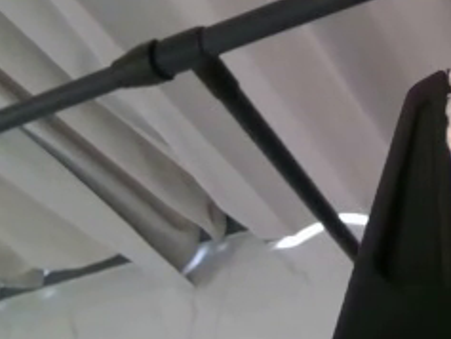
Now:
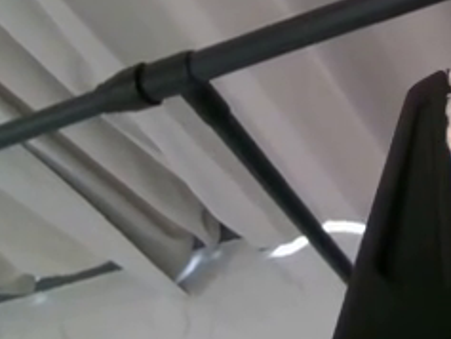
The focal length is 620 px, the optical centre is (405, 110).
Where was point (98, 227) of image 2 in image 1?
[104, 218]
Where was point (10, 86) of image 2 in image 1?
[16, 77]
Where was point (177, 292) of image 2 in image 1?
[185, 285]
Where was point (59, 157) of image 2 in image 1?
[62, 145]
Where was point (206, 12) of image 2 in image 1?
out of view
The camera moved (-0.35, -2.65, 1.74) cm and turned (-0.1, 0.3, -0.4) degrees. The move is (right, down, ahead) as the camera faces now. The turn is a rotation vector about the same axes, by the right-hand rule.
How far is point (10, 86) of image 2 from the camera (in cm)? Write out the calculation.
Same point in image 1: (16, 77)
Lens distortion: too large to triangulate
Depth ≈ 137.6 cm
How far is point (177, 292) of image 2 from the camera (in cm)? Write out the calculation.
Same point in image 1: (185, 285)
Lens distortion: small
Without the rotation = (185, 285) rotated by (0.1, -0.3, 0.4) degrees = (180, 283)
Parallax in y = 283 - 292 = -9 px, too small to triangulate
Depth ≈ 179.8 cm
